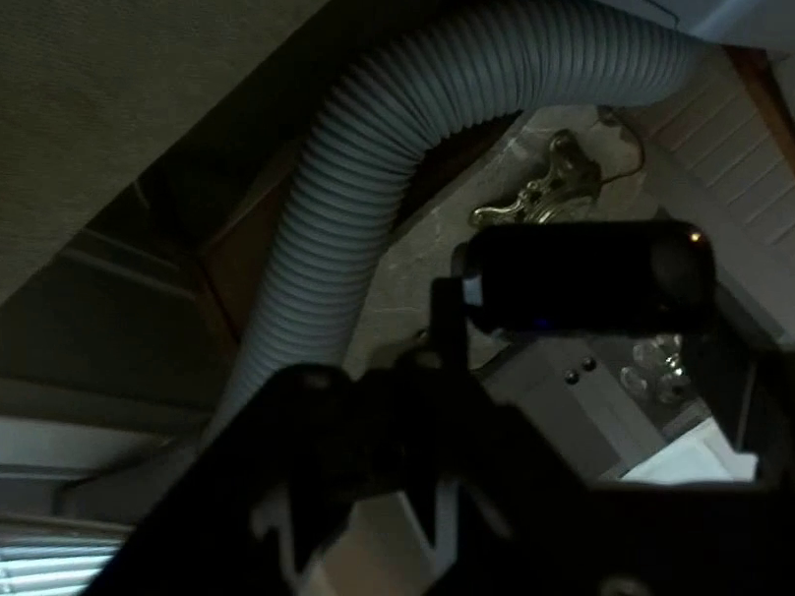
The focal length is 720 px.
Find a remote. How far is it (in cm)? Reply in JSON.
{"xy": [583, 275], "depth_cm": 15.0}
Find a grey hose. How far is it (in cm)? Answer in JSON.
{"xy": [358, 172], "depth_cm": 74.8}
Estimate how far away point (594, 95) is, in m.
0.807
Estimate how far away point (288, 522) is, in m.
0.097
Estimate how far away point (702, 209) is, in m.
1.773
